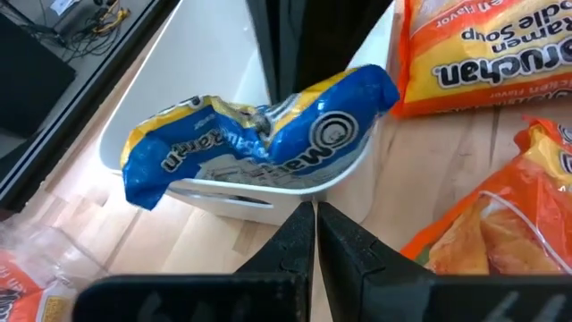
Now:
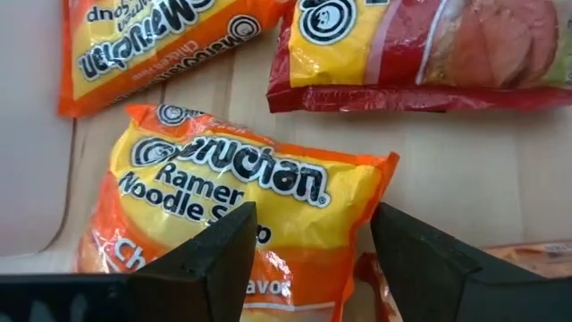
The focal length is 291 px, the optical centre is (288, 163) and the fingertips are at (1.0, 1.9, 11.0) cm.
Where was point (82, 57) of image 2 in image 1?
[443, 67]
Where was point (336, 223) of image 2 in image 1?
out of view
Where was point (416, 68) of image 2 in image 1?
out of view
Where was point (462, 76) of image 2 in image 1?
out of view
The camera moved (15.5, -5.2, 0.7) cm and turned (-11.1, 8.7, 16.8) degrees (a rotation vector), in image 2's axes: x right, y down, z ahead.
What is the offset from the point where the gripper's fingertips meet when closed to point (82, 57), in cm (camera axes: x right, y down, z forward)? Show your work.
Match in image 1: (443, 67)
Lens distortion: small
Without the rotation = (443, 67) rotated by (11.1, -8.7, -16.8) degrees = (360, -29)
Shift in x = 360 − 82 = 278 px
Pixels from centre = 360 − 288 = 72 px
Depth = (focal length × move right − pixels from centre × move ahead) ÷ shift = (291 × 15.5 − 72 × 0.7) ÷ 278 = (4510.5 − 50.4) ÷ 278 = 4460.1 ÷ 278 = 16.0 cm
Right of the camera ≈ -11.5 cm
Down from the camera ≈ -5.9 cm
Offset = (right, down, depth) − fingertips = (-11.5, -5.9, 16.0) − (1.0, 1.9, 11.0) = (-12.5, -7.8, 5.0) cm
Would the fingertips close on that exact spot? no
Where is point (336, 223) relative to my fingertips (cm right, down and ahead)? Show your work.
Match in image 1: out of view, so can't triangulate
Depth by eye ≈ 9.8 cm
Right of the camera = (x − centre x) × depth ÷ focal length = (336 − 288) × 9.8 ÷ 291 = 1.6 cm
Down from the camera = (y − centre y) × depth ÷ focal length = (223 − 163) × 9.8 ÷ 291 = 2.0 cm
Offset = (right, down, depth) − fingertips = (1.6, 2.0, 9.8) − (1.0, 1.9, 11.0) = (0.6, 0.1, -1.2) cm
Would the fingertips close on that exact spot? yes
